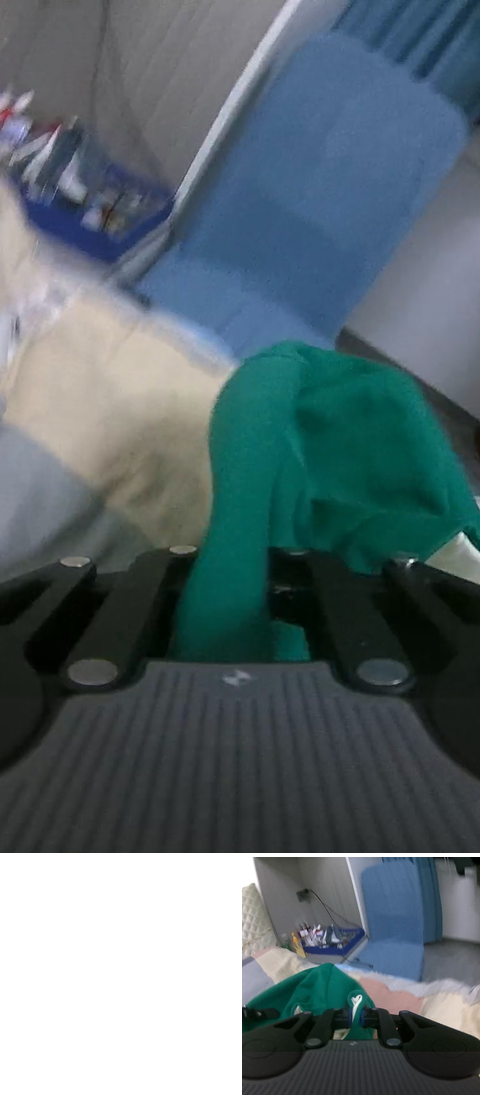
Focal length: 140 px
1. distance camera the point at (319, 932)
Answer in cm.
103.1 centimeters
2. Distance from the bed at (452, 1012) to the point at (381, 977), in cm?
20.2 centimeters
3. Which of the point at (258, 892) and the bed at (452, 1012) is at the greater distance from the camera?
the point at (258, 892)
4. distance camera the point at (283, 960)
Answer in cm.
46.5 centimeters
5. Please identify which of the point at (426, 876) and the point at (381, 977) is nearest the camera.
the point at (381, 977)
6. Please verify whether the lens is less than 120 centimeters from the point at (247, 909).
yes
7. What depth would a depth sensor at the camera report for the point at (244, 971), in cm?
38.7 centimeters
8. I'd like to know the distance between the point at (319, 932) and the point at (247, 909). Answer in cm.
60.9 centimeters
